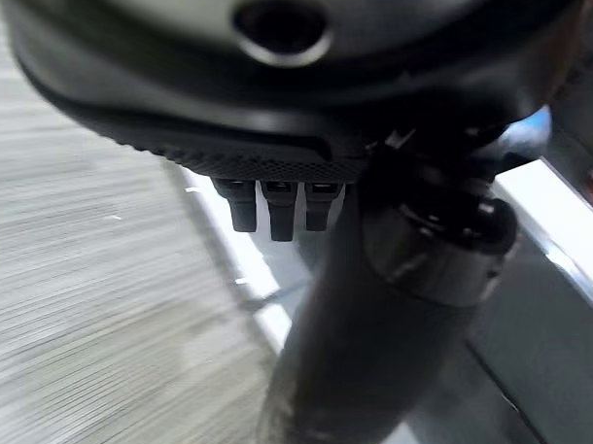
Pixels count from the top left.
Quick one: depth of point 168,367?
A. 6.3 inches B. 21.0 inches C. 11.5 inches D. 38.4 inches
B. 21.0 inches
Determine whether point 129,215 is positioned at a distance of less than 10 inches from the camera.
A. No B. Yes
A. No
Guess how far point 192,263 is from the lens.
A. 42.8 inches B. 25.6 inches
B. 25.6 inches
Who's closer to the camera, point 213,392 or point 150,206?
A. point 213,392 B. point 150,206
A. point 213,392
